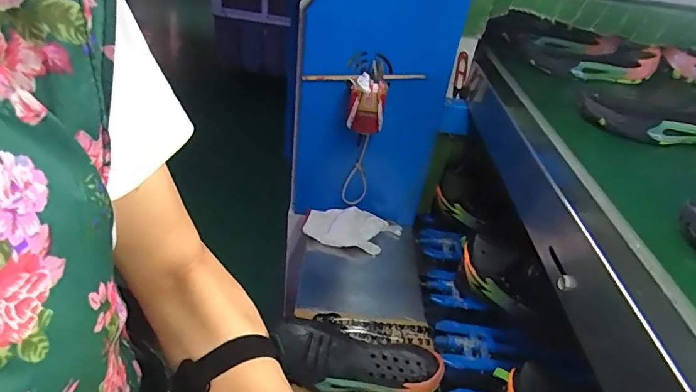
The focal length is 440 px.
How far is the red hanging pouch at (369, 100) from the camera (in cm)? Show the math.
Edges: (368, 73), (359, 134)
Real span ≈ 11.3 cm
Span in the image = sqrt((368 - 359)^2 + (134 - 73)^2) = 62 px
Depth = focal length * real span / span in the image = 440 * 11.3 / 62 = 80.2 cm
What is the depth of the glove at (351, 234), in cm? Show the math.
Edges: (307, 214), (400, 235)
Real span ≈ 20.7 cm
Span in the image = sqrt((400 - 307)^2 + (235 - 214)^2) = 95 px
Depth = focal length * real span / span in the image = 440 * 20.7 / 95 = 95.9 cm
